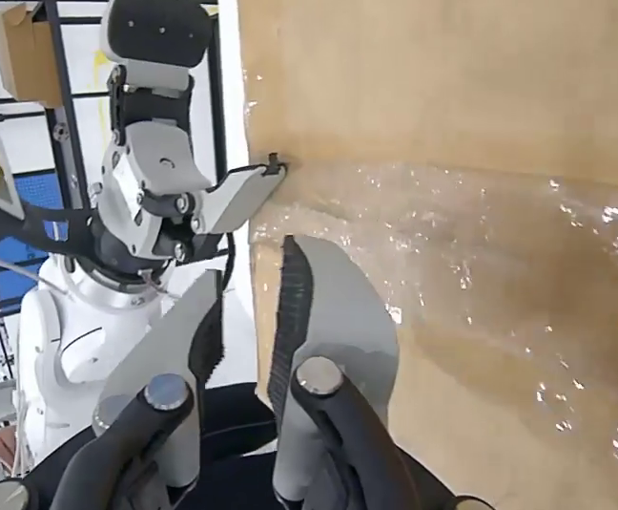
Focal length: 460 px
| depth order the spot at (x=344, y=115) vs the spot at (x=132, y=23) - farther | the spot at (x=132, y=23) |
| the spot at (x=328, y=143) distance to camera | 18.0 cm |
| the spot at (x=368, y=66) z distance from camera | 15.7 cm |
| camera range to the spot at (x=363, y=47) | 15.6 cm |
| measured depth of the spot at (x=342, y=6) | 15.7 cm |
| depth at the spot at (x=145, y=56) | 23.5 cm |
